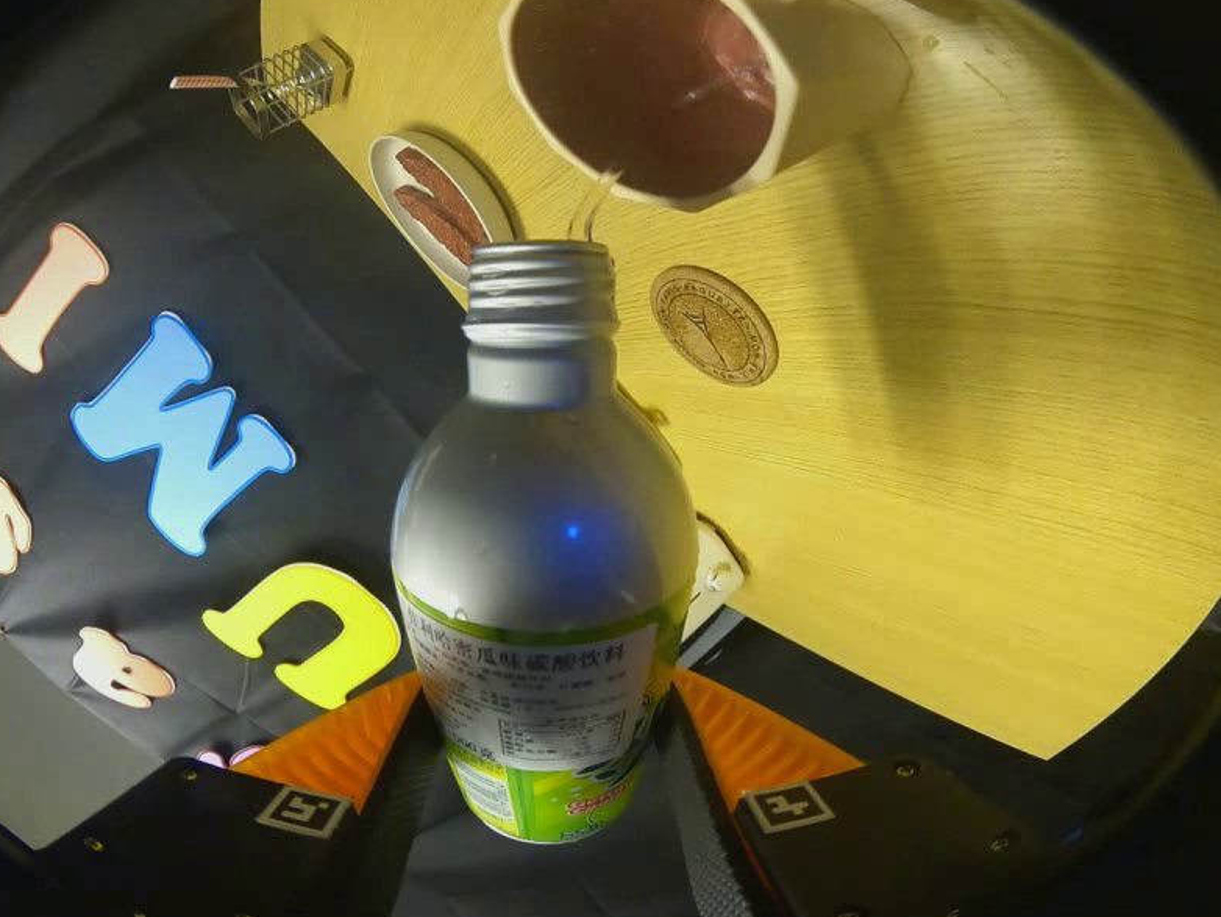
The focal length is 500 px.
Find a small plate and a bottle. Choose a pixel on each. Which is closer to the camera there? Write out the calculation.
Small plate: pixel (441, 153), depth ≈ 31.0 cm
Bottle: pixel (544, 549), depth ≈ 7.9 cm
Comparison: 7.9 < 31.0
Closer to the camera: bottle
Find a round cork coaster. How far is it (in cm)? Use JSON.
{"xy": [711, 317], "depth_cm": 29.0}
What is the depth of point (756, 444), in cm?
34.9
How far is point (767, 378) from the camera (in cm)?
29.2
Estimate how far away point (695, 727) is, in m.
0.102
